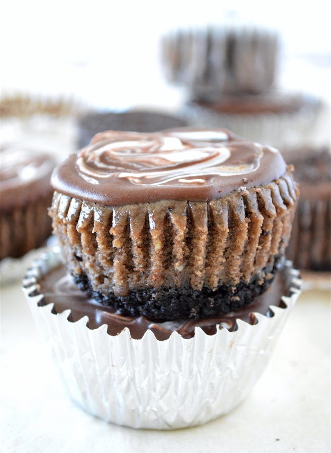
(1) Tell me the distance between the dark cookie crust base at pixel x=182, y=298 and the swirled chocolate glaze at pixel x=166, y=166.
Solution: Roughly 3.3 centimeters
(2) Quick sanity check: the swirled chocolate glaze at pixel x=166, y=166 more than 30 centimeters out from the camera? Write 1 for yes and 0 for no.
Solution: 0
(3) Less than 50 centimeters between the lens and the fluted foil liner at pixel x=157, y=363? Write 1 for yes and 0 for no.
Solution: 1
